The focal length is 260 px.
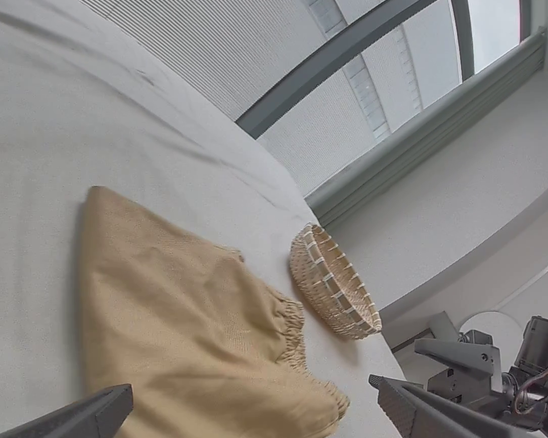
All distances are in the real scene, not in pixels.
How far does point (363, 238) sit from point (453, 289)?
1069mm

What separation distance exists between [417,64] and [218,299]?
75.06 inches

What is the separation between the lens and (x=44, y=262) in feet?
0.455

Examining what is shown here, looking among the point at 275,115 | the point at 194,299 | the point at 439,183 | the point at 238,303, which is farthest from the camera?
the point at 439,183

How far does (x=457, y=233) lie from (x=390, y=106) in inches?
39.55

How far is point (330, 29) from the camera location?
4.095 feet

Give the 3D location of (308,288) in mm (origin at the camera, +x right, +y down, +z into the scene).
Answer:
(62, 121, 447)

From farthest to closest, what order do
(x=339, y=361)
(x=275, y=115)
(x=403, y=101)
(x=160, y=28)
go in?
(x=403, y=101)
(x=275, y=115)
(x=160, y=28)
(x=339, y=361)

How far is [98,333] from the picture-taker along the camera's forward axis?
117 millimetres

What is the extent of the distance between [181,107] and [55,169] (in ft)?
1.695

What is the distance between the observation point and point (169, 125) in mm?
470

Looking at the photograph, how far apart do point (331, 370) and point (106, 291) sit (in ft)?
1.186

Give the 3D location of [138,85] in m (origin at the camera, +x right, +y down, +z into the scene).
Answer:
(-0.275, -0.291, 0.484)

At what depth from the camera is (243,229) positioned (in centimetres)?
45.4

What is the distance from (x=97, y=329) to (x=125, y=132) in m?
0.301

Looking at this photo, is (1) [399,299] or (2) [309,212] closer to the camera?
(2) [309,212]

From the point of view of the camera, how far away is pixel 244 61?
47.35 inches

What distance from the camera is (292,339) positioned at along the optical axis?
266 millimetres

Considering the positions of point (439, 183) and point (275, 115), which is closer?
point (275, 115)

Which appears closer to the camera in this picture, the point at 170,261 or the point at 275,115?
the point at 170,261

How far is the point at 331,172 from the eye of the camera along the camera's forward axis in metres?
1.867

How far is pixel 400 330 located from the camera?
2.196m

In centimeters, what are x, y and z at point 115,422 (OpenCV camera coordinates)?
(-5.4, 6.8, 6.3)
